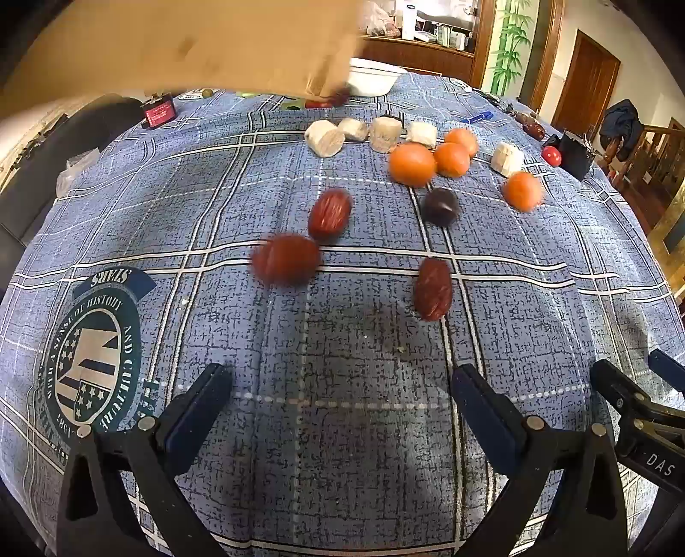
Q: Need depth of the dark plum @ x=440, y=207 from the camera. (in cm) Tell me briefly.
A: That's 15.1 cm.
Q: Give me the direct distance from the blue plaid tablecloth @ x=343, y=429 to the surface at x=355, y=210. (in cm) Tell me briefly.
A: Estimated: 13.1 cm.
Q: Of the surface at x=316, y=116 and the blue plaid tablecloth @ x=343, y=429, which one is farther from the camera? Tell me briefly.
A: Probably the surface at x=316, y=116.
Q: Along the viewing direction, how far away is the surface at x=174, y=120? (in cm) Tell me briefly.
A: Estimated at 31.5 cm.
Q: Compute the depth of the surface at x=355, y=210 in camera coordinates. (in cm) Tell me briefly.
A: The surface at x=355, y=210 sits about 16.9 cm away.
